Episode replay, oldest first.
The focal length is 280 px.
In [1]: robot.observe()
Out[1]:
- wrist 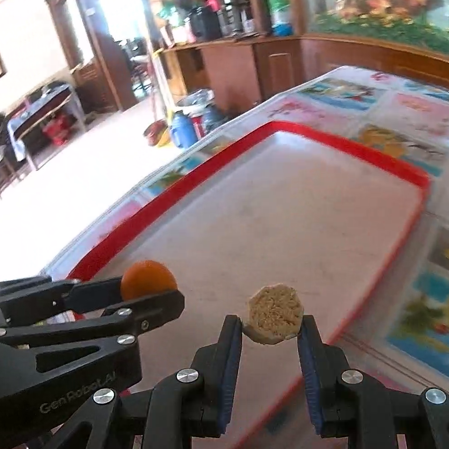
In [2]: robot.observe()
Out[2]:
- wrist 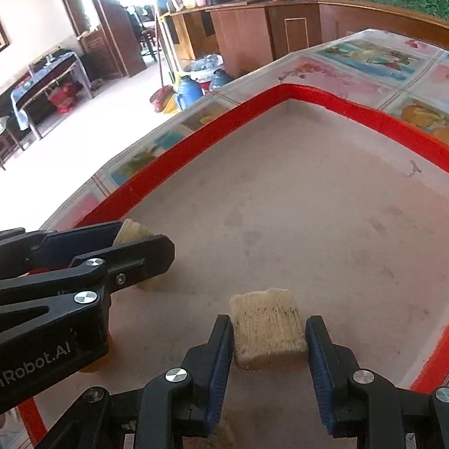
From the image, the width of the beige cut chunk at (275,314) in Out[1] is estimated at 1 in.
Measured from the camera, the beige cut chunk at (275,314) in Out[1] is 5 in away.
